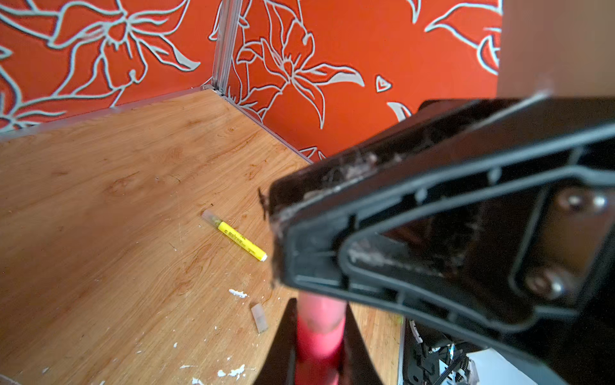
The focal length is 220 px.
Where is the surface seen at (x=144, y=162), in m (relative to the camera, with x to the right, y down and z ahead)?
(-0.316, -0.040, 0.404)

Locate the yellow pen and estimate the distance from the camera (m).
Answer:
(237, 238), 0.379 m

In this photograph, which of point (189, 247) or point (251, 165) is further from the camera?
point (251, 165)

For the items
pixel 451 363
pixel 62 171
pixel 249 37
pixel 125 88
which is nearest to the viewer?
pixel 62 171

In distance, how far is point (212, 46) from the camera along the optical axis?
2.010 ft

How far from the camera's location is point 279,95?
2.158ft

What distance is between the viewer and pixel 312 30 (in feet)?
1.769

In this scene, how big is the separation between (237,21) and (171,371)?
71.9 cm

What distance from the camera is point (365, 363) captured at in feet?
0.217

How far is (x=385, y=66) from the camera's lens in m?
0.515

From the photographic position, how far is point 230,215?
0.413 metres

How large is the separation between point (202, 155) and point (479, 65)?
614 mm

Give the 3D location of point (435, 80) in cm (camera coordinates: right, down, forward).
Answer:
(27.9, -22.2, 49.1)

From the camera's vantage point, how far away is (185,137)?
48.5 cm

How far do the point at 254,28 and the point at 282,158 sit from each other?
1.119 ft

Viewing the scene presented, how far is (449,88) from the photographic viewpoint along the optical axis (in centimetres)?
48.7

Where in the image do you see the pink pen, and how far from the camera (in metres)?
(321, 332), 0.063 metres

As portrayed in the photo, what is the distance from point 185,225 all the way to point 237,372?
0.720 ft

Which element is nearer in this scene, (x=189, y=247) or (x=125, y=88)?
(x=189, y=247)
